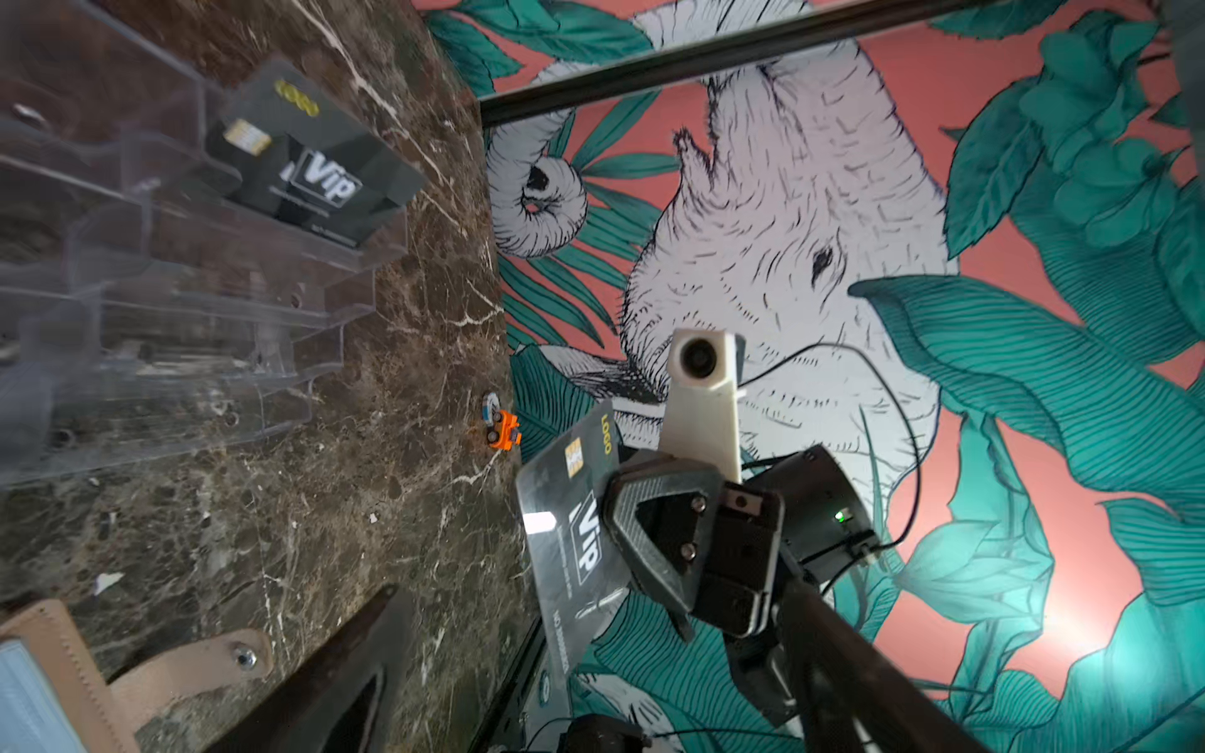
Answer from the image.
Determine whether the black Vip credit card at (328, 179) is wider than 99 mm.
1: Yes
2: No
2: No
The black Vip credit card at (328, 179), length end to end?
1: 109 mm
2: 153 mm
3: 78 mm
3: 78 mm
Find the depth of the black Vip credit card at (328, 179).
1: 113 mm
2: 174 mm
2: 174 mm
